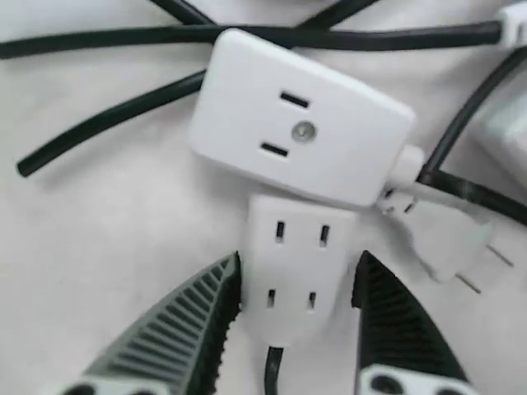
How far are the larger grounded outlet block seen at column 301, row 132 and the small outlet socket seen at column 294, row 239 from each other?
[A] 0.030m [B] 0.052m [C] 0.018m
A
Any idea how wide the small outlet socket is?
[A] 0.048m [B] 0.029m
B
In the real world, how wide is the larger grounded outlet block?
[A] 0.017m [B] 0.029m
B
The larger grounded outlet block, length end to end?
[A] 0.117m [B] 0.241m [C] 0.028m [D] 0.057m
D
